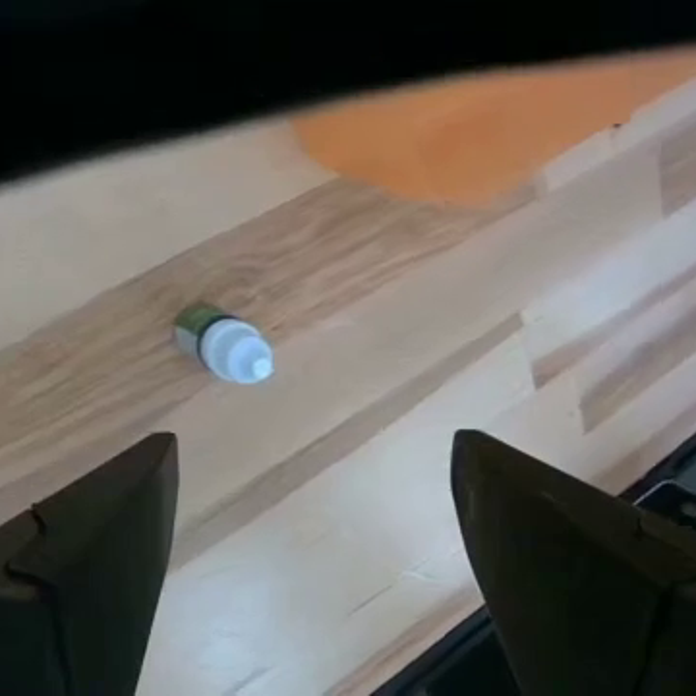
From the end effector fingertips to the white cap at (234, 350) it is 7.6 cm.
